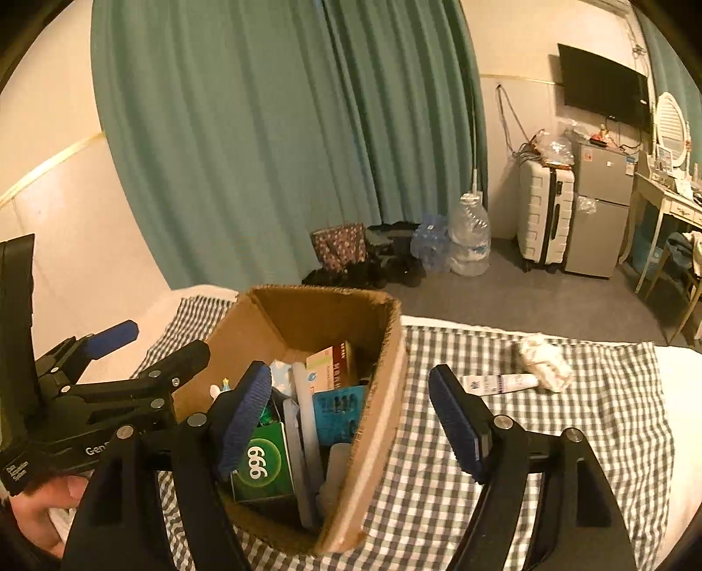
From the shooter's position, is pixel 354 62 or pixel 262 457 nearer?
pixel 262 457

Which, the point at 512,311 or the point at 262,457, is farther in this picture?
the point at 512,311

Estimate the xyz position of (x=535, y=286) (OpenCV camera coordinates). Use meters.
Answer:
(1.005, -0.033, 1.219)

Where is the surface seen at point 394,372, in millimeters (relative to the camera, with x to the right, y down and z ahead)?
(45, 82, 264)

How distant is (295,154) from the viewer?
4.006 feet

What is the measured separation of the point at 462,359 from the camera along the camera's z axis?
354mm

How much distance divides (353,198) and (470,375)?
5.443 ft

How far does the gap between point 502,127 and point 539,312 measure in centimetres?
111.3

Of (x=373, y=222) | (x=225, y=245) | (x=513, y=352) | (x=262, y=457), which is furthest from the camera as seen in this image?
(x=373, y=222)

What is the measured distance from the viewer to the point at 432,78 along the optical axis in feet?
3.85

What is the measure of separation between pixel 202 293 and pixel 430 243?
1219mm

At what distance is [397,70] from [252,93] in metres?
0.96

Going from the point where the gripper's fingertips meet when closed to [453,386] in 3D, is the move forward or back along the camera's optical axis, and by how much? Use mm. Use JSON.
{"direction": "back", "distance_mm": 34}

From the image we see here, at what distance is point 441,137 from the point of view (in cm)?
140.9

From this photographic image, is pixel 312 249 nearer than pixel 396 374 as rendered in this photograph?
No

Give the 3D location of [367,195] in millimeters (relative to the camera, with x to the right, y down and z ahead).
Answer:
(121, -697, 1866)

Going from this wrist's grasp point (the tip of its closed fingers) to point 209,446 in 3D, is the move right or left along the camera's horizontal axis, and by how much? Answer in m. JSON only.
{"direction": "left", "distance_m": 0.045}

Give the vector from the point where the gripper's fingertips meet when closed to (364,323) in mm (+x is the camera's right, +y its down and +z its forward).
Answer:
(17, 2, 204)

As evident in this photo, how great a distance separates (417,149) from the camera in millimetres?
1566

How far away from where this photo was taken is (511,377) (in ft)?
0.99

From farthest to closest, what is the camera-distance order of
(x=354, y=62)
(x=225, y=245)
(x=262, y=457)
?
(x=354, y=62) → (x=225, y=245) → (x=262, y=457)

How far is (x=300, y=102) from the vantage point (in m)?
1.16

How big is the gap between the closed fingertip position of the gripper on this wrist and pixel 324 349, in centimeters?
27.7

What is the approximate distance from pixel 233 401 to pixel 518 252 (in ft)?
5.98

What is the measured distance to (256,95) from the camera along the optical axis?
0.89 metres

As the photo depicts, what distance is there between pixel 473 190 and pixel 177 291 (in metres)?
1.74

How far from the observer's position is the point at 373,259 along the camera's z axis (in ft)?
4.99
